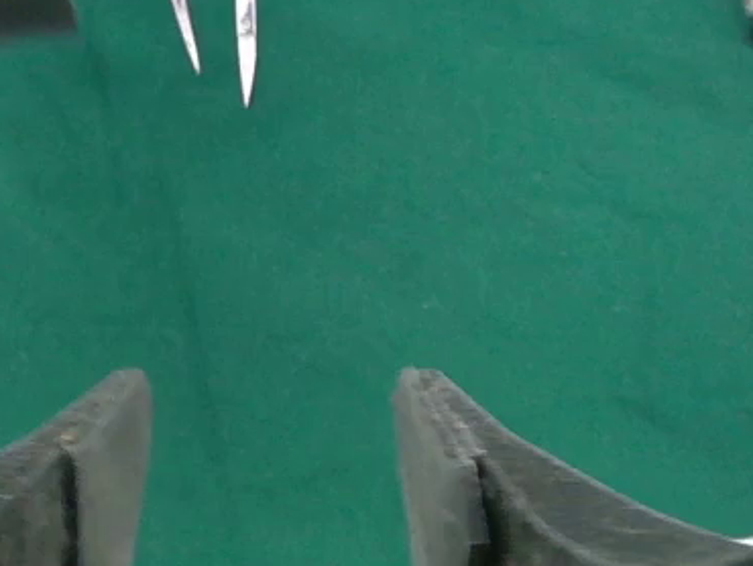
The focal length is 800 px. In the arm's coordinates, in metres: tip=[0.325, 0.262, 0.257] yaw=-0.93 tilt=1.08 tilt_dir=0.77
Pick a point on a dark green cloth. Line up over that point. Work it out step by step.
Dark green cloth: pixel (511, 170)
Spot straight below the gripper: (410, 414)
Error right in the picture ≈ 0.053 m
Error up in the picture ≈ 0.113 m
Picture right, in the arm's axes = (cos(yaw), sin(yaw)) = (cos(-0.93), sin(-0.93)) = (0.598, -0.802)
Picture up, in the arm's axes = (-sin(yaw), cos(yaw)) = (0.802, 0.598)
Move = error right · picture right + error up · picture up = 0.053 · (0.598, -0.802) + 0.113 · (0.802, 0.598) = (0.122, 0.025) m
Goal = tip + move = (0.325, 0.262) + (0.122, 0.025) = (0.447, 0.287) m
Length of the move = √(0.122² + 0.025²) = 0.125 m
Lined up to begin with (within 0.02 m)? 0.125 ≥ 0.02, so no
